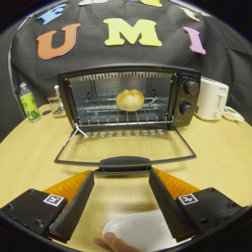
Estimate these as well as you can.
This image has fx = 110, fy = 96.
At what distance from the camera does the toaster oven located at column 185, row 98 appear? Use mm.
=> Around 239 mm.
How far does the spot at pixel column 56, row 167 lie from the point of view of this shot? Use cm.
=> Around 20.0 cm.
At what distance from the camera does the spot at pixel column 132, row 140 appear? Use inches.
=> Around 11.0 in.
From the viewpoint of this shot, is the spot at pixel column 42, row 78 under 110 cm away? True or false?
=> True.
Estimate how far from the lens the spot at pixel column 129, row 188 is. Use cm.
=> Around 16.6 cm.
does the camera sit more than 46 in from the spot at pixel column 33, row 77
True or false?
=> False.
